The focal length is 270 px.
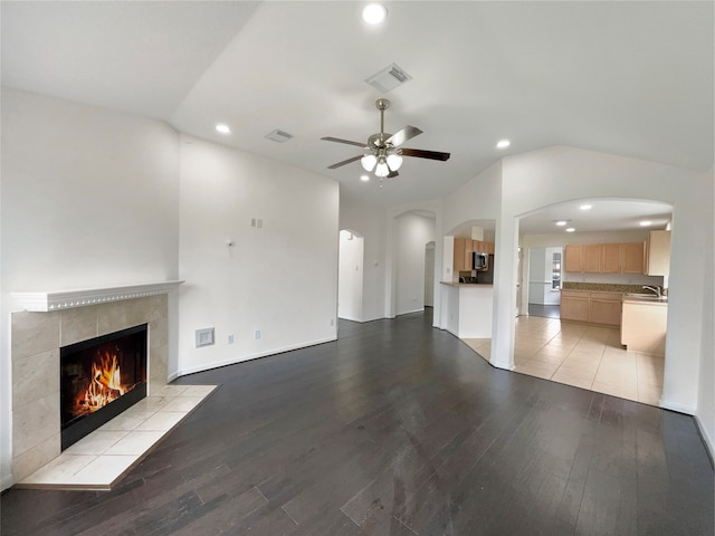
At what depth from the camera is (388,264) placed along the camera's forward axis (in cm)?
736

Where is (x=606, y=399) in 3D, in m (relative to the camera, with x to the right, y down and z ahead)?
(2.81, 1.48, 3.03)

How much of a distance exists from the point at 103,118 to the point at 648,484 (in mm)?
5309

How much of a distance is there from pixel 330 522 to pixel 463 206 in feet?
16.5

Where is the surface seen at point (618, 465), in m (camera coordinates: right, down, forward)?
(1.96, 1.48, 2.01)

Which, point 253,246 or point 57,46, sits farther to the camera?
point 253,246

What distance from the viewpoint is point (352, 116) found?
9.30 feet

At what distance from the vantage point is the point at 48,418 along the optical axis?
77.2 inches

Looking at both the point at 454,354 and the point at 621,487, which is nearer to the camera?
the point at 621,487

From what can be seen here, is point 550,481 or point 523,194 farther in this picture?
point 523,194

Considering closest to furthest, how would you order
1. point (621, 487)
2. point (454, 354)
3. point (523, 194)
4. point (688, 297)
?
1. point (621, 487)
2. point (688, 297)
3. point (523, 194)
4. point (454, 354)

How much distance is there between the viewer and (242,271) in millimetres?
3947

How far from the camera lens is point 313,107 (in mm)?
2697

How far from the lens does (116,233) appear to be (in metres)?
2.66

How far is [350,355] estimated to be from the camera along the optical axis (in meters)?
4.38

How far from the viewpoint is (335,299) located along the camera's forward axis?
17.1 ft

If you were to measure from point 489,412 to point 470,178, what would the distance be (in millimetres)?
3826

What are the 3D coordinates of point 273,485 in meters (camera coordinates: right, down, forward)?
(-0.56, 1.44, 1.78)

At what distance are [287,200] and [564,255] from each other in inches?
314

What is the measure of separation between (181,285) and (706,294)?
566cm

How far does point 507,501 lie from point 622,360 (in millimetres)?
4282

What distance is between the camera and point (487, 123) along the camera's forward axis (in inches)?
114

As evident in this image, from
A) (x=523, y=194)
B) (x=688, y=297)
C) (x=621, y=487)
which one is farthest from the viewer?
(x=523, y=194)
